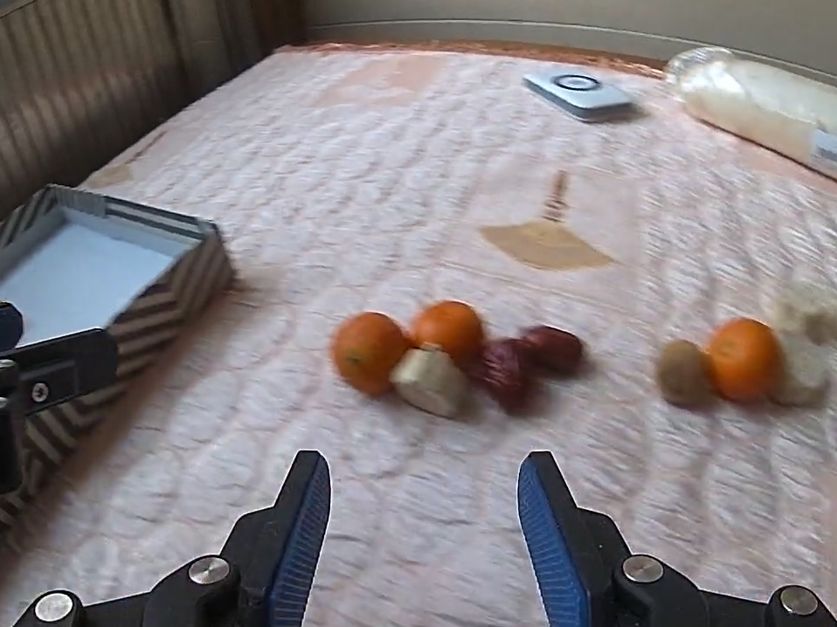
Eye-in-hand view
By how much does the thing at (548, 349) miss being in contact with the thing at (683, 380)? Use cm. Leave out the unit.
3.1
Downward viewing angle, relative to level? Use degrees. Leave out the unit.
44
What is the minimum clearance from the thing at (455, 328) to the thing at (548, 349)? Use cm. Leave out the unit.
1.7
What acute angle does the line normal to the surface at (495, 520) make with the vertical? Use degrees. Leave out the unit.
0
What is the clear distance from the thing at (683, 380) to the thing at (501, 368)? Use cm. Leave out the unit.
5.3
